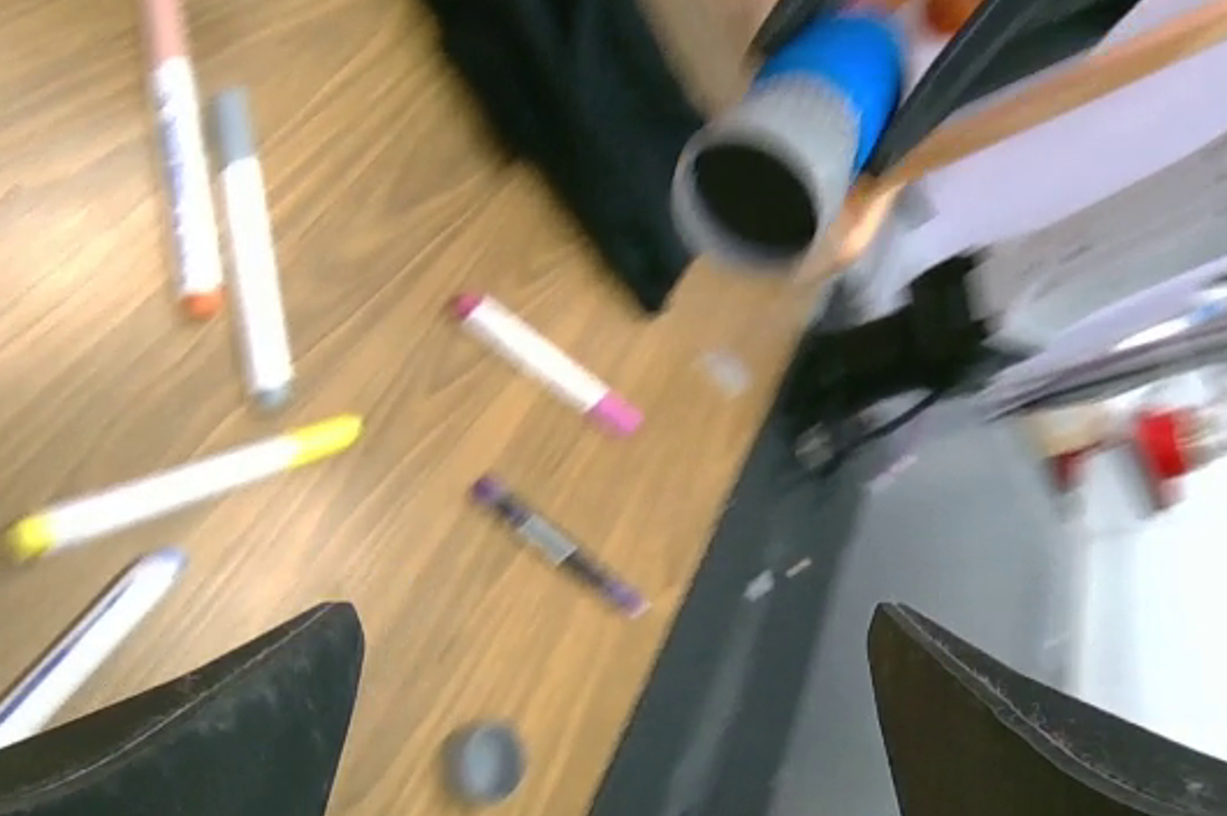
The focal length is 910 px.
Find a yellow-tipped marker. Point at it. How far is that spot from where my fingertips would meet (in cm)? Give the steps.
Where the fingertips would meet: pixel (612, 626), depth ≈ 14.9 cm
Yellow-tipped marker: pixel (84, 518), depth ≈ 27.6 cm
Ahead = object depth − fingertip depth = 27.6 − 14.9 = 12.7 cm
Right of the fingertips ≈ -16.7 cm
Down from the fingertips ≈ -1.7 cm
Total distance = √(ahead² + right² + down²) = √(12.7² + (-16.7)² + (-1.7)²) = 21.0 cm
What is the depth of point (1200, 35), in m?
0.58
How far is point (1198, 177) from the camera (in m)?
0.48
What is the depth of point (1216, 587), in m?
2.53
